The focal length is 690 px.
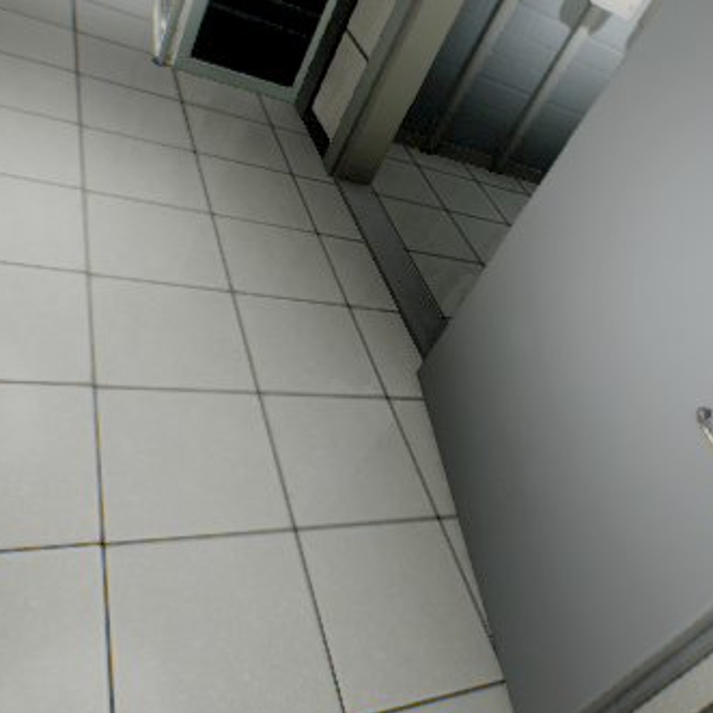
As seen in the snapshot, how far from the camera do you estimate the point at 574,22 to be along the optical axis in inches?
163

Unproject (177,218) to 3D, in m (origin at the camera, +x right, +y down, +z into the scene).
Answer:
(-0.71, -0.57, 2.83)

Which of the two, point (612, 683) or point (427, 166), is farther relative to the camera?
point (427, 166)

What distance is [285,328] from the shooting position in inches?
103

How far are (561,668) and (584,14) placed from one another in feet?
12.8

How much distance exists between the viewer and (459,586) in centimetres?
212

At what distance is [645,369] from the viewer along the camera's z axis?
162 cm

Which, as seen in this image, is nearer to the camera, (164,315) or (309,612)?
(309,612)

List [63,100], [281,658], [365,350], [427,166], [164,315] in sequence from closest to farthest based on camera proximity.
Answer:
1. [281,658]
2. [164,315]
3. [365,350]
4. [63,100]
5. [427,166]

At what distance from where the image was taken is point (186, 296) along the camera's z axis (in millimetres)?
2522

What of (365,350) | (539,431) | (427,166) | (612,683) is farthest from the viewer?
(427,166)

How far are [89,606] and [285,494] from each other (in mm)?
593

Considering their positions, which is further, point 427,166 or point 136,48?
point 427,166

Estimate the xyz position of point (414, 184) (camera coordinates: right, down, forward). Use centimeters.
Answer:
(36, -106, 408)

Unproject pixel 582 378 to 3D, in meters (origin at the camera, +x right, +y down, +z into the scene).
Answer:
(0.61, 0.05, 1.82)

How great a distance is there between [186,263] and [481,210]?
2.22m

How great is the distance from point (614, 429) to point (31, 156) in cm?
237

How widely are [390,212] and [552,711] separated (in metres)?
2.56

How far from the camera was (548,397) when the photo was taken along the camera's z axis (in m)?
1.94

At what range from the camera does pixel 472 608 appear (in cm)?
208

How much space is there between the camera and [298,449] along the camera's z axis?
223 centimetres

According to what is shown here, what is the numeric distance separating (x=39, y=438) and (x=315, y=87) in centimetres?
276

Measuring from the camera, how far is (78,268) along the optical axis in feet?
7.88
